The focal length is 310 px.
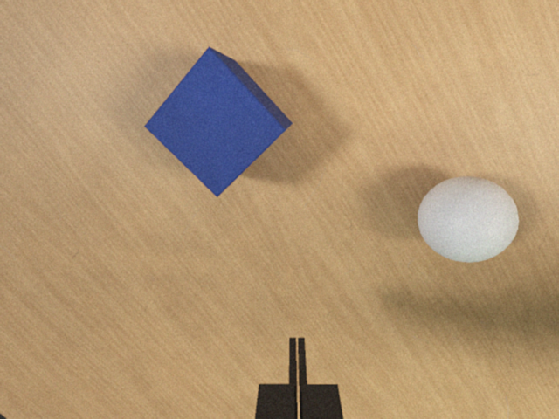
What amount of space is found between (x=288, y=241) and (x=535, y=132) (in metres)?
0.143

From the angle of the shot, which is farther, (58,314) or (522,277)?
(58,314)

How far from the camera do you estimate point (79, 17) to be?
16.1 cm

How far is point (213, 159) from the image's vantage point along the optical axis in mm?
134

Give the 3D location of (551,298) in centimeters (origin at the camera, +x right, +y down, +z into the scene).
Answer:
(16.5, 5.4, 18.5)

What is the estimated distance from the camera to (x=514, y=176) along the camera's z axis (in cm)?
16.4

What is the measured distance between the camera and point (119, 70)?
168 mm

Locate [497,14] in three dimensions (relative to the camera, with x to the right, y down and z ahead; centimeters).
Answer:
(10.1, -9.1, 14.2)

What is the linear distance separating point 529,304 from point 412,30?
175mm

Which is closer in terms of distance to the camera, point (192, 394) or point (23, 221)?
point (23, 221)

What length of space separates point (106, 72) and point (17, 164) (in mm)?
89

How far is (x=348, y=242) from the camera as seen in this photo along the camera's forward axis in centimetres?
18.7

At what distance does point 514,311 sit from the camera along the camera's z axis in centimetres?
19.1

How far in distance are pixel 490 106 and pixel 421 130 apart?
0.112ft

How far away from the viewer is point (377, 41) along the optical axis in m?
0.150

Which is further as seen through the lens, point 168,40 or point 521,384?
point 521,384

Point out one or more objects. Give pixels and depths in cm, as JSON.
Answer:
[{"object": "cube", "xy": [217, 120], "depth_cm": 12.8}, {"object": "ball", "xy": [467, 219], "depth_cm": 13.4}]

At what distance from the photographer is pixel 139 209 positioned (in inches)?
7.70
